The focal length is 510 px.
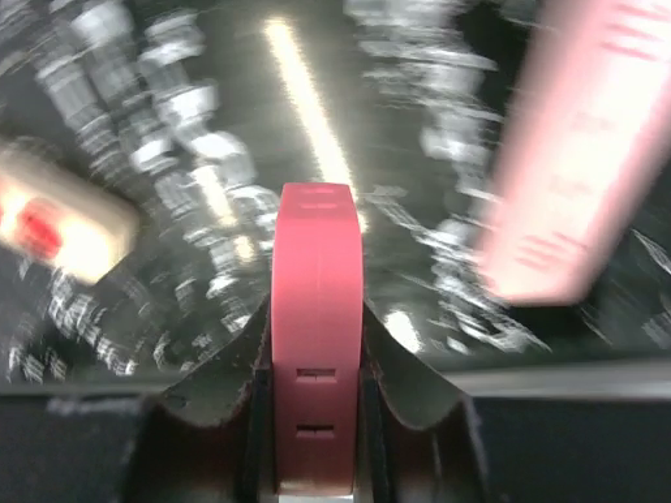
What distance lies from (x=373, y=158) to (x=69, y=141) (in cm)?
19.5

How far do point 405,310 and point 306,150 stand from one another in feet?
0.397

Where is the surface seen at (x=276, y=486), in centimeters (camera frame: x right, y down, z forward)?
(-1.0, 3.9, 8.5)

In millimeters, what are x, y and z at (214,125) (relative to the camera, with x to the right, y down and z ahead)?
(-68, -71, 283)

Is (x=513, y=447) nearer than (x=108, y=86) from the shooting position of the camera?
Yes

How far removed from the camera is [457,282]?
0.996ft

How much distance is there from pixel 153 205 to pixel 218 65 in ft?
0.366

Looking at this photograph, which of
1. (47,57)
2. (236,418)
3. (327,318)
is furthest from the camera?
(47,57)

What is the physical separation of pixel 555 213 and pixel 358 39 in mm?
121

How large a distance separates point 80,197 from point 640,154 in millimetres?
322

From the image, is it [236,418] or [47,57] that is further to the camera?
[47,57]

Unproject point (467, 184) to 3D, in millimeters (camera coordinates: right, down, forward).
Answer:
(68, -35, 266)

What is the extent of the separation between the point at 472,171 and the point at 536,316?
0.102 metres

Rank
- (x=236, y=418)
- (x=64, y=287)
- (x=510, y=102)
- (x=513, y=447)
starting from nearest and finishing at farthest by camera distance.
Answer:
1. (x=513, y=447)
2. (x=236, y=418)
3. (x=510, y=102)
4. (x=64, y=287)

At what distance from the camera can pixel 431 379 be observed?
85mm

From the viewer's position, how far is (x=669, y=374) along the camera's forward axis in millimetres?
306

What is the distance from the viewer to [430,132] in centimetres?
25.5

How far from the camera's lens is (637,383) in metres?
0.313

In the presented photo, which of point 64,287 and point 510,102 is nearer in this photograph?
point 510,102

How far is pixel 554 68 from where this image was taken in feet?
0.646

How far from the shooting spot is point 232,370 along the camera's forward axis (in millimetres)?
89

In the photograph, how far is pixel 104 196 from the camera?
33.7 centimetres

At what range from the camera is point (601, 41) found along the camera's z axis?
0.186 metres
